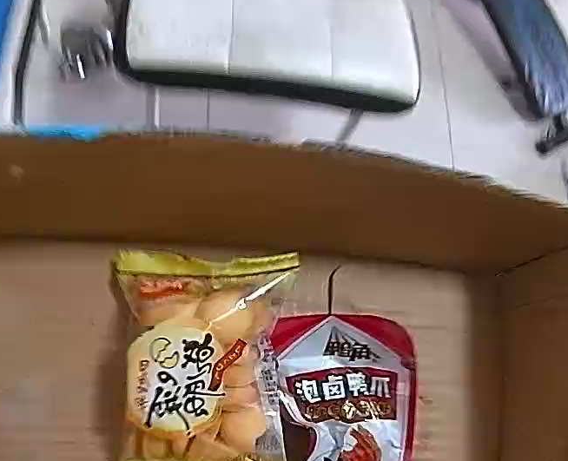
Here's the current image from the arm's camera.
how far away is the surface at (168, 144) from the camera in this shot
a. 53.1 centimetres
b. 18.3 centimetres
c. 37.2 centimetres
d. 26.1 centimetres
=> b.
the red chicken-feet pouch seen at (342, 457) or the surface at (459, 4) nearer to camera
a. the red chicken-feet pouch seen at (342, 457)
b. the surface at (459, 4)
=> a.
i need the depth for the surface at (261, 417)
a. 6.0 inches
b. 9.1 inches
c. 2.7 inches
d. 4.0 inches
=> b.
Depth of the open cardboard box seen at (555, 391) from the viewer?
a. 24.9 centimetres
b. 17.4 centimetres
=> a.
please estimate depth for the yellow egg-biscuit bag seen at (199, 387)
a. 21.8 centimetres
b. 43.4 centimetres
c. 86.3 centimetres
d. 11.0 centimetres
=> a.
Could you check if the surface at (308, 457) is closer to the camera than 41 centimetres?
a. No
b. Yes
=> b.
